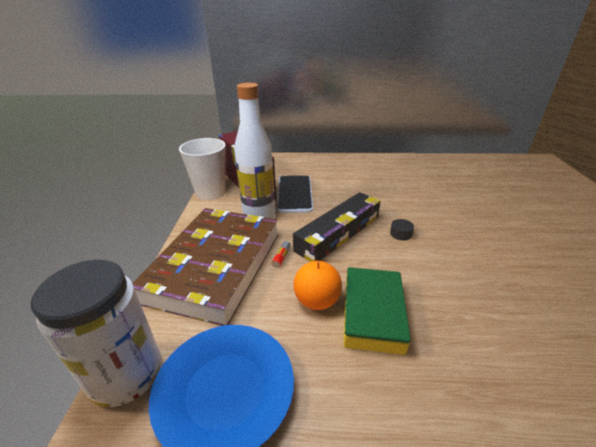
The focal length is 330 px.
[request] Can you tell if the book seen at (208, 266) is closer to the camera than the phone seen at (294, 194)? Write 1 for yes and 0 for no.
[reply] 1
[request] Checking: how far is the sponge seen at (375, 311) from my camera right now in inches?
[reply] 15.5
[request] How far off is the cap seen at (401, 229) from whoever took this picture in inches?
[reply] 21.5
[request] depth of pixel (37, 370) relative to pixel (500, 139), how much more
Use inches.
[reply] 14.1
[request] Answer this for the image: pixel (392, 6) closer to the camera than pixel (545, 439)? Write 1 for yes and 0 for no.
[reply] 0
